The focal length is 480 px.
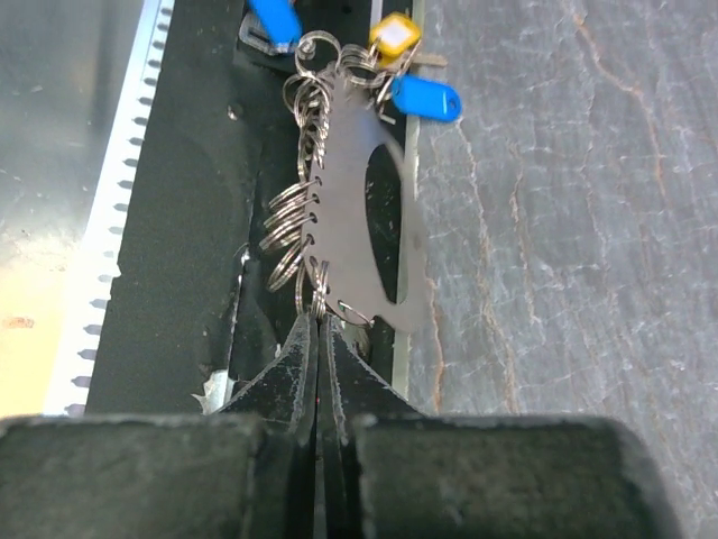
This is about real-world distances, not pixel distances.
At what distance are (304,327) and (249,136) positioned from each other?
5.32 inches

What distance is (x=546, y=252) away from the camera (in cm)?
28.9

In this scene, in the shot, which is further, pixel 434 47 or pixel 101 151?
pixel 434 47

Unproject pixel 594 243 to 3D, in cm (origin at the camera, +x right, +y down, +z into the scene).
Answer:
(14.2, -1.6, 30.3)

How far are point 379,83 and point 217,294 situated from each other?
0.146 m

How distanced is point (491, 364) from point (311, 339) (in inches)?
6.34

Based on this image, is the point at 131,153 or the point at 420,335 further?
the point at 420,335

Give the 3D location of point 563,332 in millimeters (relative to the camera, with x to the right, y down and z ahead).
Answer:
(114, 36, 279)

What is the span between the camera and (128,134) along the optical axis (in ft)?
0.708

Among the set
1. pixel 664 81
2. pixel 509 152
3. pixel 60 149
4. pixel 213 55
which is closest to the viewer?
pixel 60 149

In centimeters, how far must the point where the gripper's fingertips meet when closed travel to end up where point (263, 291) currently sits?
7.8

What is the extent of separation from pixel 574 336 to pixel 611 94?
0.584ft

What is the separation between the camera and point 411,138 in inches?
10.81

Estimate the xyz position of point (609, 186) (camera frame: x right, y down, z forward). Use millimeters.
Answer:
(160, -53, 320)

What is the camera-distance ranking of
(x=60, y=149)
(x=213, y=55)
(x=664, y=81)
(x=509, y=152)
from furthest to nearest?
1. (x=664, y=81)
2. (x=509, y=152)
3. (x=213, y=55)
4. (x=60, y=149)

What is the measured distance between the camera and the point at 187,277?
20.8 cm

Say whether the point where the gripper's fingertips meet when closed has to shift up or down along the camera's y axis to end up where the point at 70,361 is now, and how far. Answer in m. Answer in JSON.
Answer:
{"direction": "down", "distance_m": 0.019}

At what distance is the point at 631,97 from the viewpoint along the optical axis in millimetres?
350

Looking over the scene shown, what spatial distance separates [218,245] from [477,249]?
14.1cm

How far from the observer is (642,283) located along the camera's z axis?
1.013 ft

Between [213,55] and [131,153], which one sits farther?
[213,55]

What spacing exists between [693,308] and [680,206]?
0.231 feet

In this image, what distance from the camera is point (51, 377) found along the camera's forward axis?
0.596ft

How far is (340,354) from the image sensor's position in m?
0.111

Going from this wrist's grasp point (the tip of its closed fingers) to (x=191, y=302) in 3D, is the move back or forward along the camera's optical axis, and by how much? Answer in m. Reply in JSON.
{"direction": "forward", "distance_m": 0.057}

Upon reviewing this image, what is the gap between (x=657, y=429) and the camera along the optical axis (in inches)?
11.22

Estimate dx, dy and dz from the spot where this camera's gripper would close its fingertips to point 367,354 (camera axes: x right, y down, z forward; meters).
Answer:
(0.016, 0.023, 0.086)
